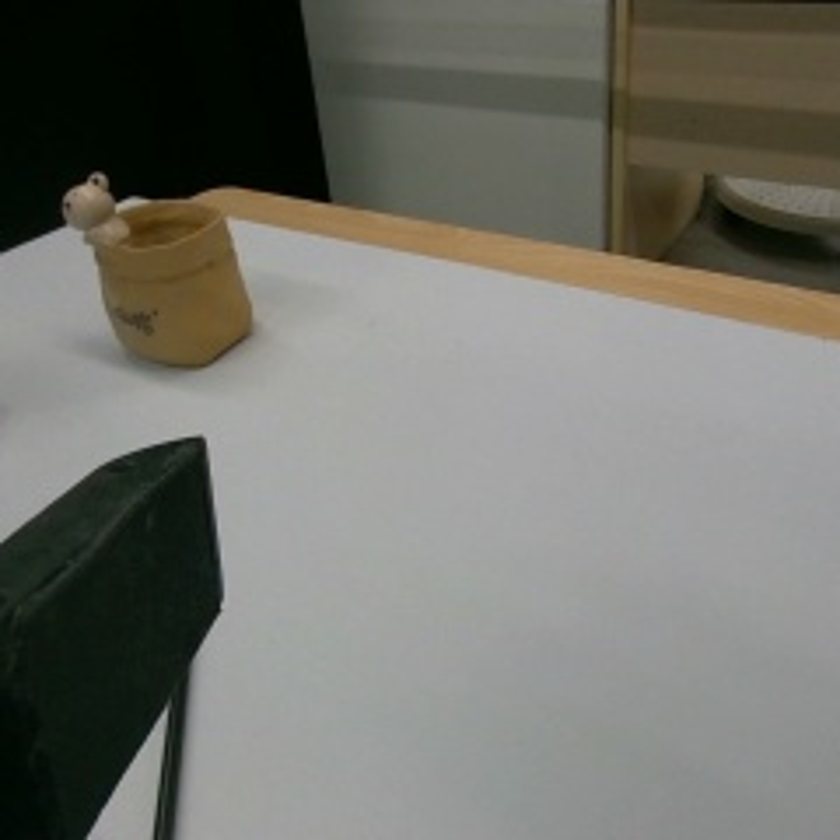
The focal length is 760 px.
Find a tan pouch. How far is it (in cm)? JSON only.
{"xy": [176, 306], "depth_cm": 42.1}
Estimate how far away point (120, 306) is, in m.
0.426
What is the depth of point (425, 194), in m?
1.786
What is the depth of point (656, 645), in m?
0.270
